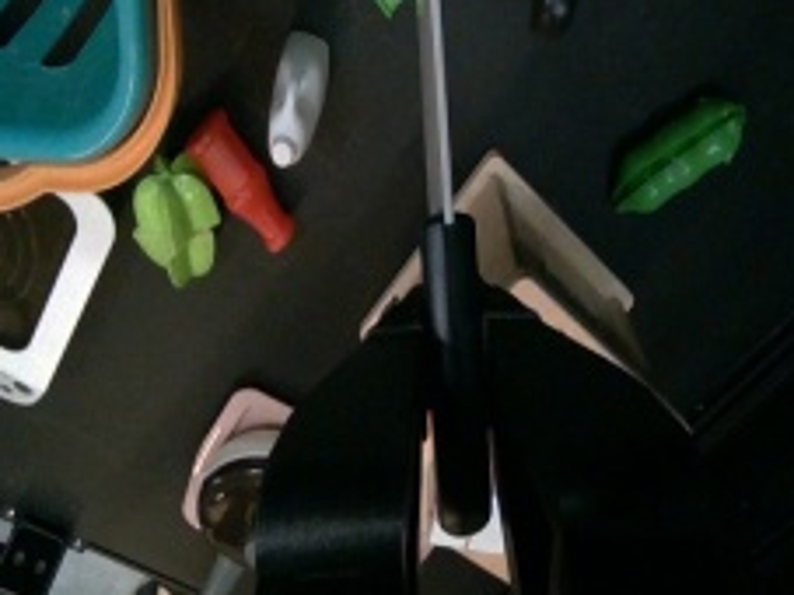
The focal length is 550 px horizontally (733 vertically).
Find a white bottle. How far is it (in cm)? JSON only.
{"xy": [299, 89], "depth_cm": 29.1}
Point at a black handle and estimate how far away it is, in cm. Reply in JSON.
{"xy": [456, 365], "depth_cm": 11.1}
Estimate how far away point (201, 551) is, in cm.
53.5
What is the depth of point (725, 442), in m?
0.49
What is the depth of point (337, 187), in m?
0.37
